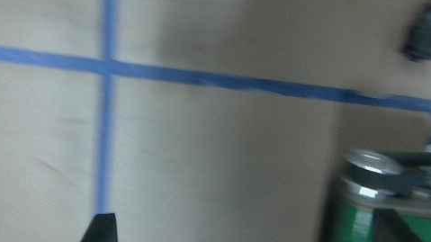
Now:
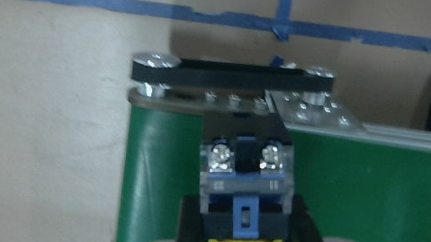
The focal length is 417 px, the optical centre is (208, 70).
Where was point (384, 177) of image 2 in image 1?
out of view
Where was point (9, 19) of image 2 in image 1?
[177, 104]
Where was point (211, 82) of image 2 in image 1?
[422, 179]
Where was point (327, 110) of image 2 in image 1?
out of view
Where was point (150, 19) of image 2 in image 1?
[318, 102]
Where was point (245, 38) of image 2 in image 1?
[406, 119]
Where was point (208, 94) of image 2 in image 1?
[415, 192]
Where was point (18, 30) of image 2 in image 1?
[185, 114]
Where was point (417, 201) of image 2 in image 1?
out of view
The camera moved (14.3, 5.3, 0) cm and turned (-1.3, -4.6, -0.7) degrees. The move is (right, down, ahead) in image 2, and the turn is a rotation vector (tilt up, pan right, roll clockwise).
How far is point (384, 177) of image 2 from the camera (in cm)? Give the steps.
Same point in image 1: out of view, so can't triangulate
Depth ≈ 23.4 cm
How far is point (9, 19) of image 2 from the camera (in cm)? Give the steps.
Same point in image 1: (177, 104)
Lens distortion: small
Corrected for the turn = (177, 104) rotated by (1.3, 4.6, 0.7) degrees = (210, 94)
Parallax in x = 210 − 9 = 201 px
Pixels from centre = 210 − 208 = 2 px
Depth = (focal length × move right − pixels from centre × move ahead) ÷ parallax = (417 × 14.3 − 2 × 0) ÷ 201 = (5963.1 − 0) ÷ 201 = 5963.1 ÷ 201 = 29.7 cm
